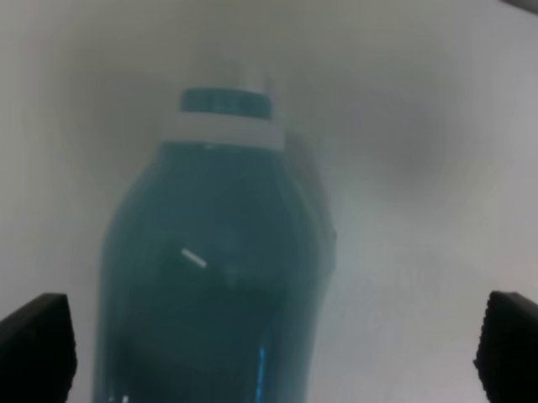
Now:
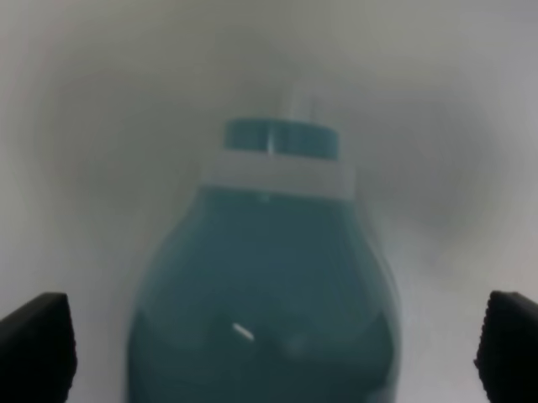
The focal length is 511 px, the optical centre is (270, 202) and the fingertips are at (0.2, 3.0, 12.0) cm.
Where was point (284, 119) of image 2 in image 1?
[230, 89]
